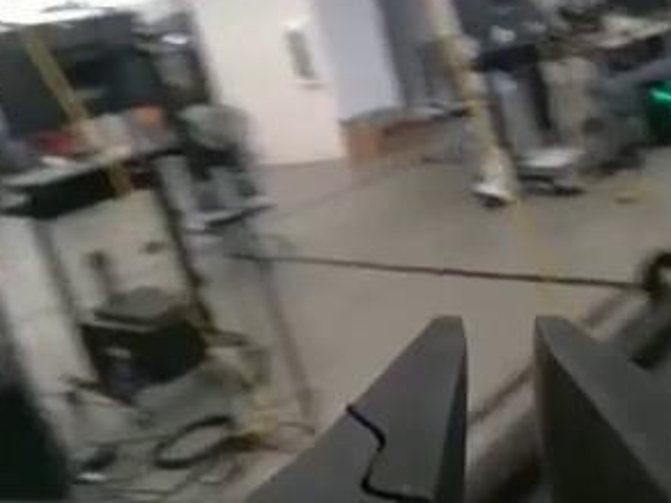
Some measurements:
Of pixel (635, 423) and pixel (318, 35), the one nearer the lens is pixel (635, 423).
Of pixel (26, 83) and pixel (336, 244), the one nearer the lens is pixel (26, 83).
Of pixel (529, 138) and pixel (582, 373), the one nearer the lens is pixel (582, 373).
